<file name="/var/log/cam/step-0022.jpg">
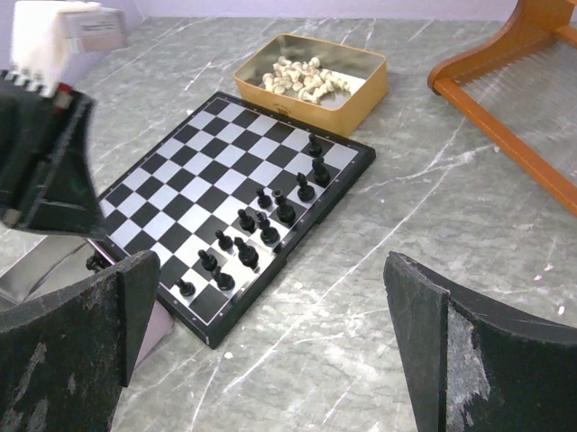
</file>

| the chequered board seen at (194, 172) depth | 50.5 centimeters |
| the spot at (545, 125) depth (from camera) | 43.1 centimeters |
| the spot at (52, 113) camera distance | 23.9 centimeters |
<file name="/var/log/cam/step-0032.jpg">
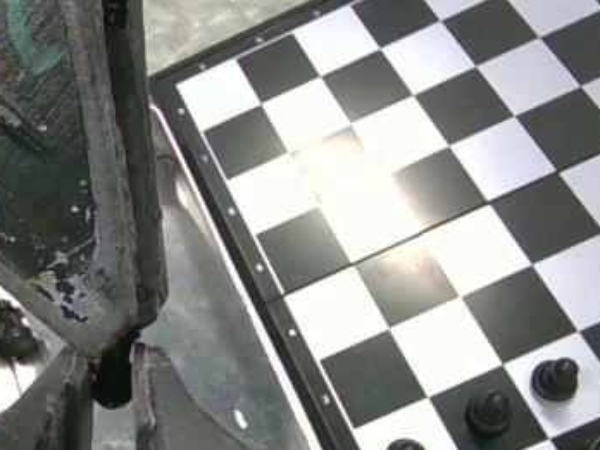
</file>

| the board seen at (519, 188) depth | 34.5 centimeters |
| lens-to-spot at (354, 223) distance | 34.2 centimeters |
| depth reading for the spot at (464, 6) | 39.2 centimeters |
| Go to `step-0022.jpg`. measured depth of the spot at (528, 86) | 47.1 centimeters |
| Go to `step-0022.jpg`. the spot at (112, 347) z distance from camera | 11.0 centimeters |
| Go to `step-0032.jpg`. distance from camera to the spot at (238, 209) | 34.9 centimeters |
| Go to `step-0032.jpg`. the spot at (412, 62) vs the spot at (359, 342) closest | the spot at (359, 342) |
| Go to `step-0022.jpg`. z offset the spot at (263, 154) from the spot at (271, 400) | 15.6 centimeters |
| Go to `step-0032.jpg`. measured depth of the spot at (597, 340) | 31.4 centimeters |
